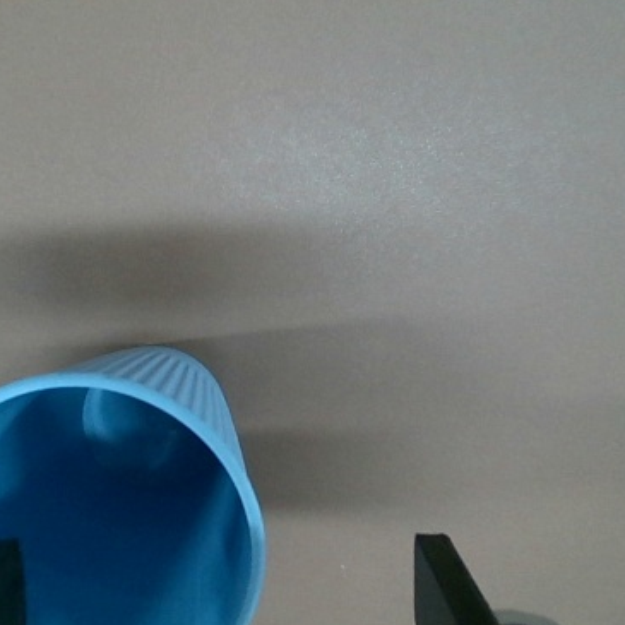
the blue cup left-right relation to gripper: left
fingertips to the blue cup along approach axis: 9 cm
